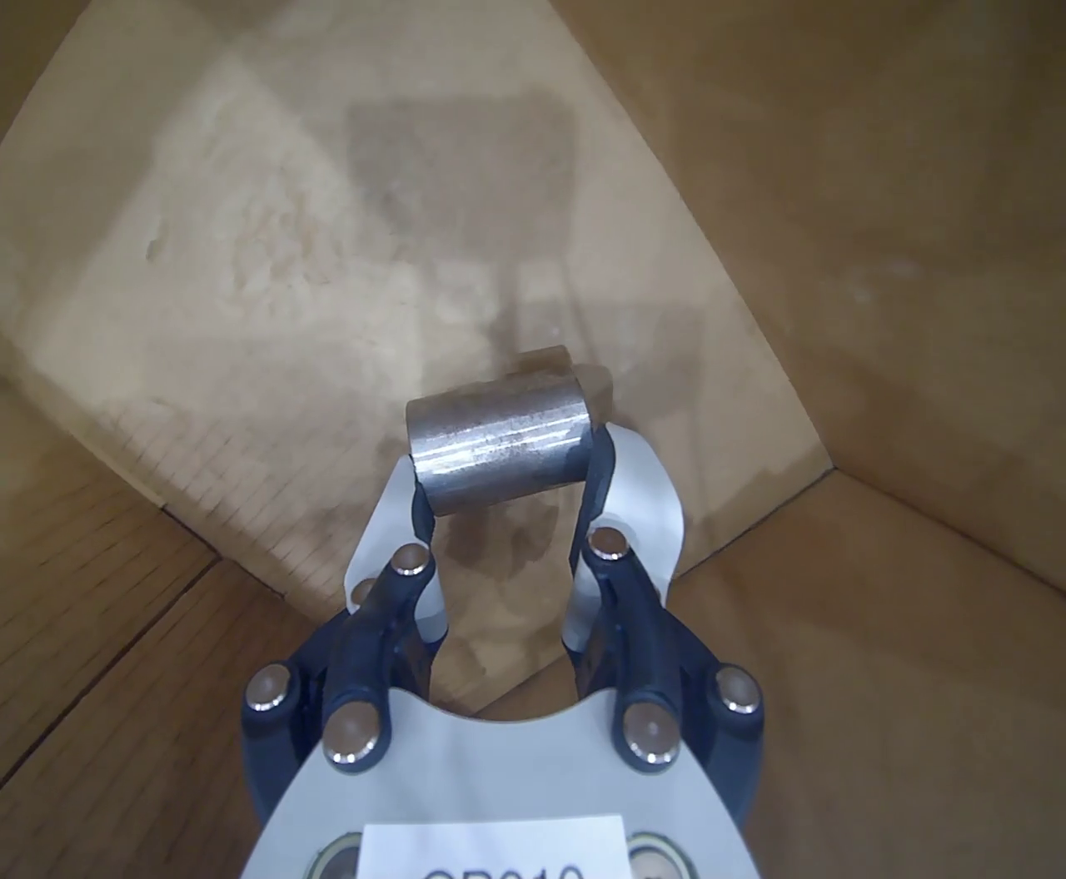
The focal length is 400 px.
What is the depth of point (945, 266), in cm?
6.6
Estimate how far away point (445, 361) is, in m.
0.141
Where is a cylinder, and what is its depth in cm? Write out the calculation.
Position in the image: (509, 438)
Endpoints: (413, 461), (591, 416)
Span in pixels = √((591 − 413)² + (461 − 416)²) = 184 px
True span ≈ 5.0 cm
Depth = focal length × true span / span in pixels = 400 × 5.0 / 184 = 10.9 cm
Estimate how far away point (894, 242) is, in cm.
7.2
